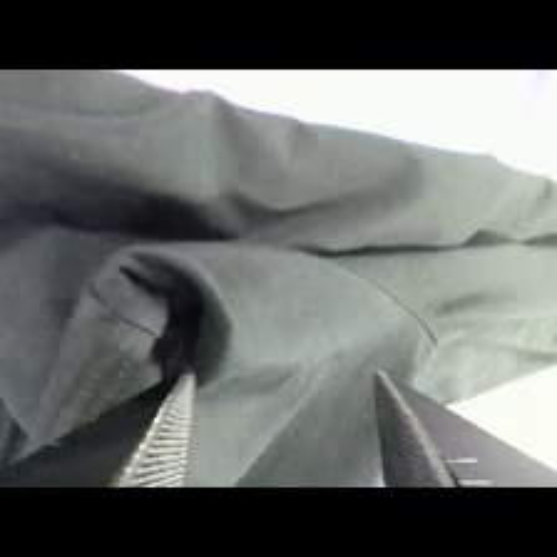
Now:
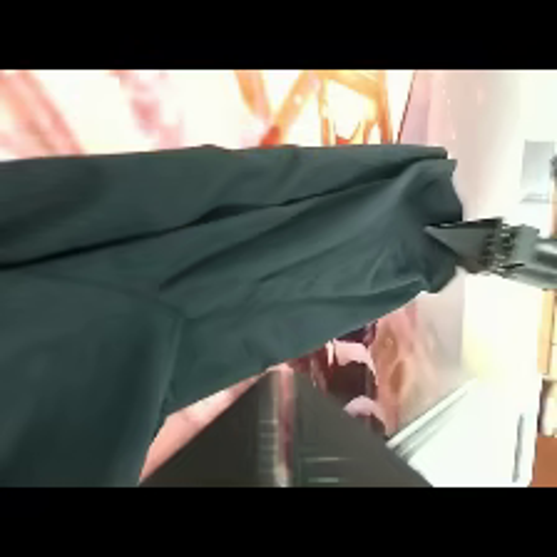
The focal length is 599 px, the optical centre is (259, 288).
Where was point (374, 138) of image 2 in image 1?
out of view
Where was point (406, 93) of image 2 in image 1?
out of view
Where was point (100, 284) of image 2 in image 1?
[381, 280]
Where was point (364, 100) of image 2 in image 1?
out of view
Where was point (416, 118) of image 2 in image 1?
out of view
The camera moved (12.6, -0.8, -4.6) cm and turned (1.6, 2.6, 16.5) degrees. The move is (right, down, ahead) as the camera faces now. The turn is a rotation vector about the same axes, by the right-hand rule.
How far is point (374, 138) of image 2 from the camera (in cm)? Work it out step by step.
Match in image 1: out of view, so can't triangulate
Depth ≈ 59.4 cm
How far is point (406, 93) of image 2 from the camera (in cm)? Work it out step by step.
Match in image 1: out of view, so can't triangulate
Depth ≈ 64.0 cm
